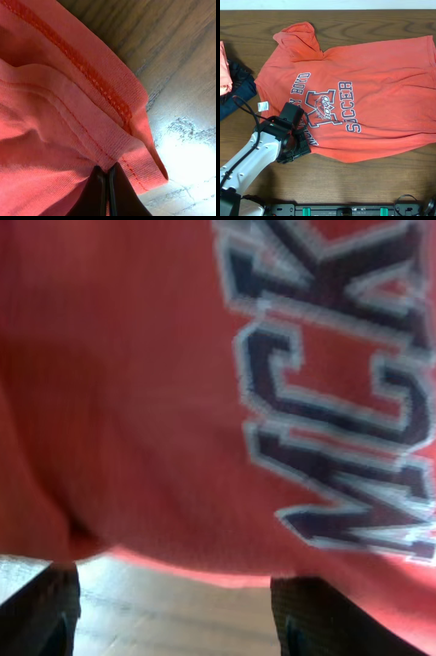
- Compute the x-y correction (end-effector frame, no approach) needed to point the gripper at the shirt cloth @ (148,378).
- About 0.5 centimeters to the left and 4.8 centimeters up.
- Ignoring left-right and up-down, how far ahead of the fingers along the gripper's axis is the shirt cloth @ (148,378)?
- Looks like 0.7 centimeters.
